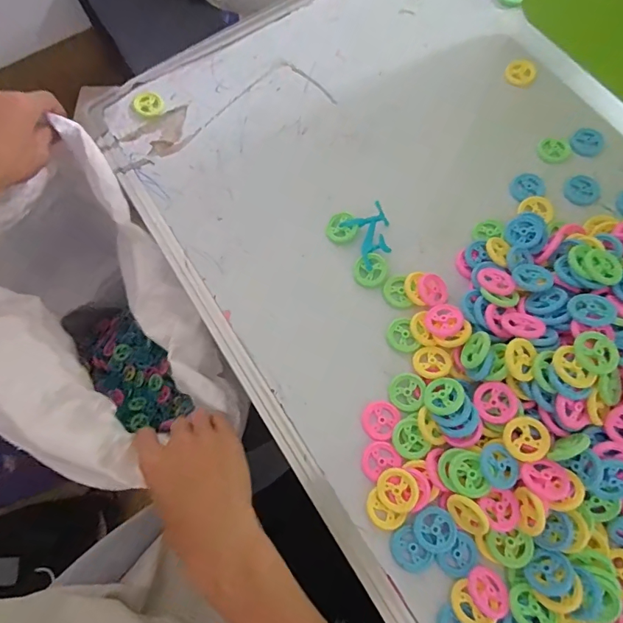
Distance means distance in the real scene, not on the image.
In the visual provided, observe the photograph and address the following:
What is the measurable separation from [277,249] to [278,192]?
6.2 cm

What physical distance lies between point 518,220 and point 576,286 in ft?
0.251

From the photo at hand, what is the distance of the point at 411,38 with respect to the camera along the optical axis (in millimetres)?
456

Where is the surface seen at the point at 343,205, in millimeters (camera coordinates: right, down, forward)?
(31, -103, 402)

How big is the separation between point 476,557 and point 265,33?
545mm

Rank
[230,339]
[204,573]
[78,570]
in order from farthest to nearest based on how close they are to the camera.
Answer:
[78,570] → [230,339] → [204,573]

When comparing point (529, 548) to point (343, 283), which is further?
point (343, 283)

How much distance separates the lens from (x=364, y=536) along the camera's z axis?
0.981 feet

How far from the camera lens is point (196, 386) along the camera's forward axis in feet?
1.217

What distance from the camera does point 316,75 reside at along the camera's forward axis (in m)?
0.445

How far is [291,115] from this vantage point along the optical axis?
42.7cm

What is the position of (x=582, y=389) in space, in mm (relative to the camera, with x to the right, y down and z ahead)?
(183, 53, 278)

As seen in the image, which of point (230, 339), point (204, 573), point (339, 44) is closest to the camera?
point (204, 573)

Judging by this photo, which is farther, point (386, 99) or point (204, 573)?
point (386, 99)

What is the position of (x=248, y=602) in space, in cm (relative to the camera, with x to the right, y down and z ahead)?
(-3.8, 17.5, 24.8)

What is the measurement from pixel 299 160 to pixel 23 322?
0.311m

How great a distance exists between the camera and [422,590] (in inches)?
11.23

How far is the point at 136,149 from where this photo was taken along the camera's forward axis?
425 mm

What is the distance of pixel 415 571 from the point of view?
28.8 cm

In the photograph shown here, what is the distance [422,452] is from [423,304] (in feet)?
0.388

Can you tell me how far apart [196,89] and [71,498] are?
0.756 metres

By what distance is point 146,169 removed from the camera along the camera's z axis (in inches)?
16.44
